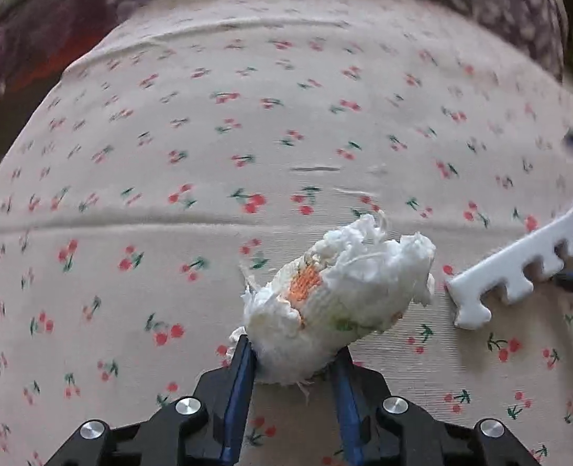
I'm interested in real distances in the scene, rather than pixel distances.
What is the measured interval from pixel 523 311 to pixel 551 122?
0.187 metres

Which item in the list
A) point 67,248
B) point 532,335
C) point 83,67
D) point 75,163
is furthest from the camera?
point 83,67

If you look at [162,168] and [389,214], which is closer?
[389,214]

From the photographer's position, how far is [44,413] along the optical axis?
4.27 inches

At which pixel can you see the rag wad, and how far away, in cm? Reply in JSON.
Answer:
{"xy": [340, 297], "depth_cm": 9.2}

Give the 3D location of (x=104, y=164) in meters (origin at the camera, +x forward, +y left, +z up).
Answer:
(0.182, 0.117, 0.047)

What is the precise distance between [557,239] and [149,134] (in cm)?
24.9

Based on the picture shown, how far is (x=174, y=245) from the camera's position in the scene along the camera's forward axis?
5.94 inches

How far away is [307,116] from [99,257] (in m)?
0.144

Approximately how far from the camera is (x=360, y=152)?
6.83 inches

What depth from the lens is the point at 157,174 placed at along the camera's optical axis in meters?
0.174

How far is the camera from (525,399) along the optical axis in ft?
0.338

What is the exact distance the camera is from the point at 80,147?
0.639ft

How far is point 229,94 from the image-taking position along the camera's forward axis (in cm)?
20.3

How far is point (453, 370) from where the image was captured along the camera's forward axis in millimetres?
115

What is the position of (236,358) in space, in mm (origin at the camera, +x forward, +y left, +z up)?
(98, 16, -40)

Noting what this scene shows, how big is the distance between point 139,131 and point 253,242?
11.9cm

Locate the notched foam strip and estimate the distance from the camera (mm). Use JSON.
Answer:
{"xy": [520, 268], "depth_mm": 121}

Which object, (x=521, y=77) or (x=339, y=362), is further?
(x=521, y=77)

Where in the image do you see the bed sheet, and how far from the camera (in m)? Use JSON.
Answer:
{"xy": [173, 255], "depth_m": 0.148}
